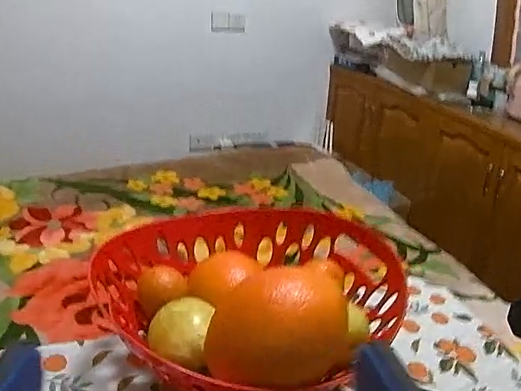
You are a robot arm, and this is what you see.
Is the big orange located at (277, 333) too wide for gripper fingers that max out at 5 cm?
Yep
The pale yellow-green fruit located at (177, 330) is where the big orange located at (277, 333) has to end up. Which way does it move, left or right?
Left
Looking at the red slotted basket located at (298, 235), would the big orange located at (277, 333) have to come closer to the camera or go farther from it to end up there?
Farther
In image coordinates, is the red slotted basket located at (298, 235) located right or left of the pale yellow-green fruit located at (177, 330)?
Right
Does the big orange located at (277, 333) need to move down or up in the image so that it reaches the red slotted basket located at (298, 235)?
Up
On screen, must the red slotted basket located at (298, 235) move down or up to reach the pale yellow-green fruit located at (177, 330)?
Down
